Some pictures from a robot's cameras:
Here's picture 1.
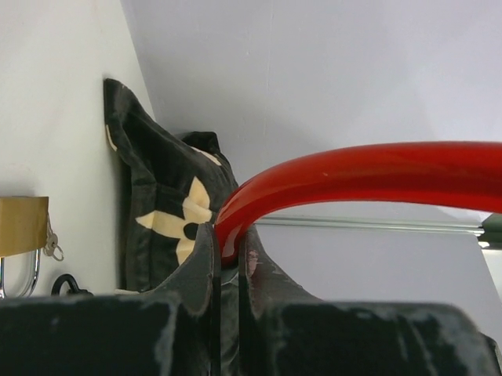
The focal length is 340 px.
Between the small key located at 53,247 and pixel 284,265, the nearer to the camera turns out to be the small key located at 53,247.
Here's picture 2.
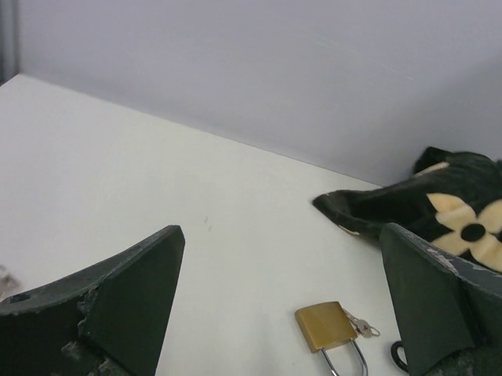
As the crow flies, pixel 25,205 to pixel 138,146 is 190 millimeters.
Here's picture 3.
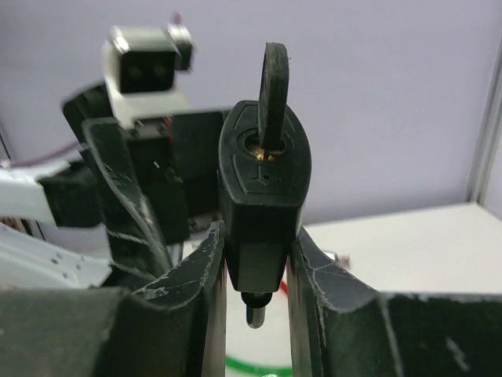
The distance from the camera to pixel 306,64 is 654 millimeters.
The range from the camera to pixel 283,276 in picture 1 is 91 millimeters.
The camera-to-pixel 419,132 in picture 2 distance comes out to 722 millimeters.
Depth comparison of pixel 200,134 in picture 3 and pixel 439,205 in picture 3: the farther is pixel 439,205 in picture 3.
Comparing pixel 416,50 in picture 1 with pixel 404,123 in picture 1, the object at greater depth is pixel 404,123 in picture 1.
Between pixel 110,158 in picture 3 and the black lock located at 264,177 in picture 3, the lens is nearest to the black lock located at 264,177 in picture 3.
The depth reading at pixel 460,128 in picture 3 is 747 millimeters.
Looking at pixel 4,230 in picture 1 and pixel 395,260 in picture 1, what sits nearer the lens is pixel 4,230 in picture 1.
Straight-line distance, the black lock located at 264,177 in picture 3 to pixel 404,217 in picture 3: 756 millimeters.
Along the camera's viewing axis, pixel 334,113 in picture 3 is 703 millimeters out.
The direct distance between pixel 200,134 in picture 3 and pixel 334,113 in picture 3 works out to 503 millimeters.
